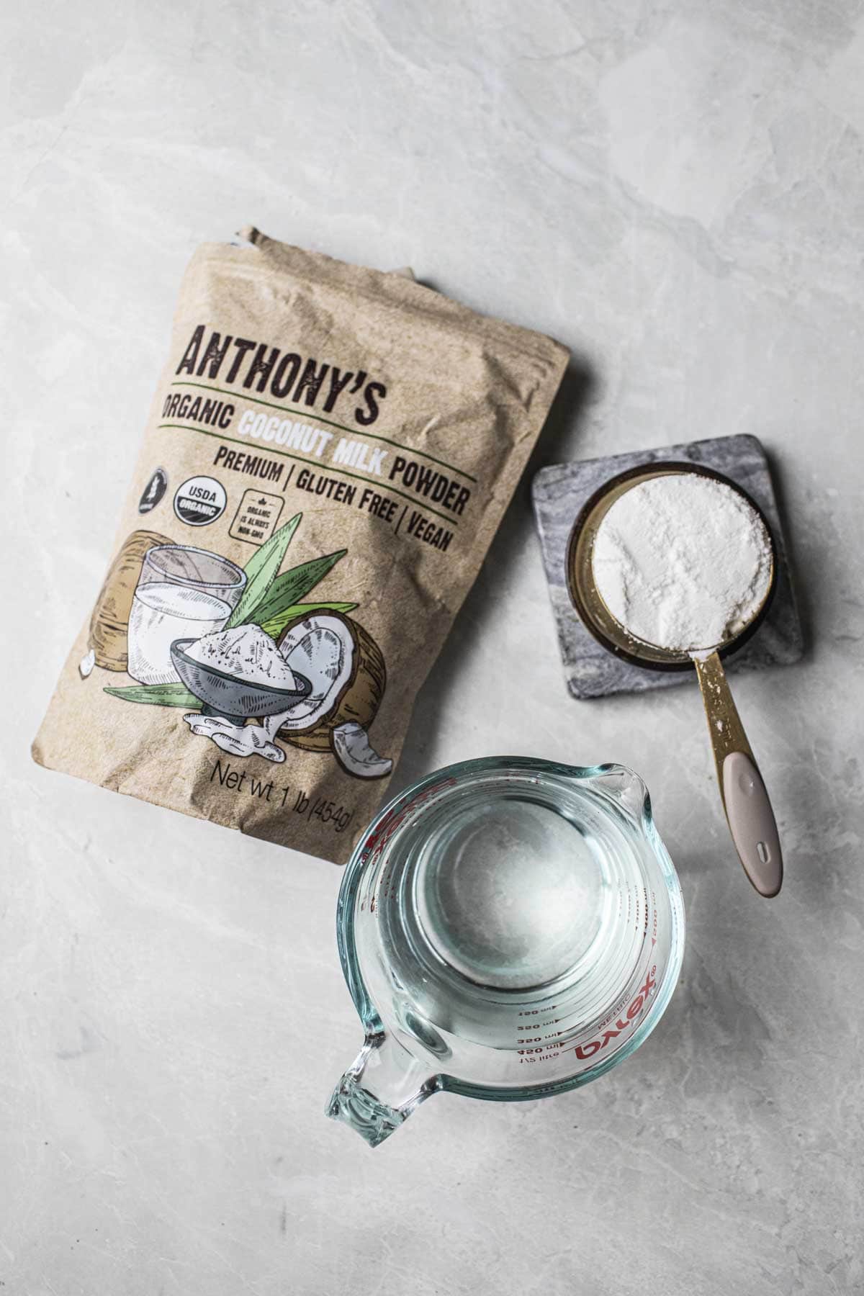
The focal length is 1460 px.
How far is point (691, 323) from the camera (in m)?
0.644
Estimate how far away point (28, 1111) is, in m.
0.650
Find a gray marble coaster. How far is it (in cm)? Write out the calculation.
Position in the image: (554, 539)
Edges: (547, 576), (785, 550)
Size in the image = √((785 - 547)² + (576 - 550)²) = 239 px
True size ≈ 10.3 cm
Depth = focal length · true size / size in the image = 1460 · 10.3 / 239 = 62.9 cm
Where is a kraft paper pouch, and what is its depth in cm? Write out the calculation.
Position in the image: (297, 541)
Edges: (183, 810), (400, 276)
Size in the image = √((400 - 183)² + (810 - 276)²) = 576 px
True size ≈ 23.4 cm
Depth = focal length · true size / size in the image = 1460 · 23.4 / 576 = 59.3 cm
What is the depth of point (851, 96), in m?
0.643
